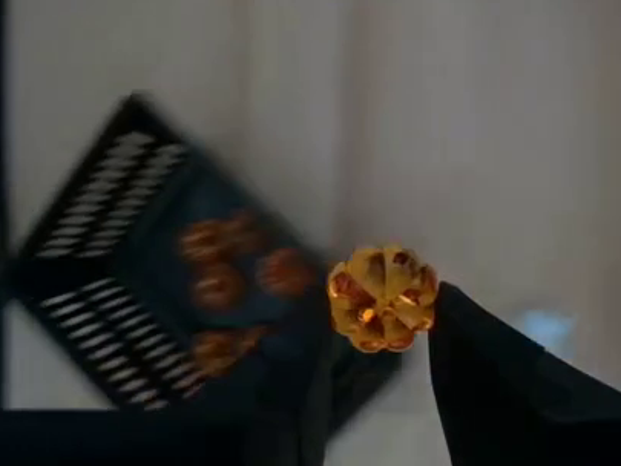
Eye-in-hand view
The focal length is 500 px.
Input: Does the width of the small orange pumpkin trinket exceed 0.01 m?
Output: yes
Input: distance between the small orange pumpkin trinket at pixel column 381, row 299 and the pumpkin basket at pixel column 169, row 302?
Output: Roughly 0.183 m.
Input: Which is closer to the camera if you compare the small orange pumpkin trinket and the pumpkin basket?
Output: Closer: the small orange pumpkin trinket
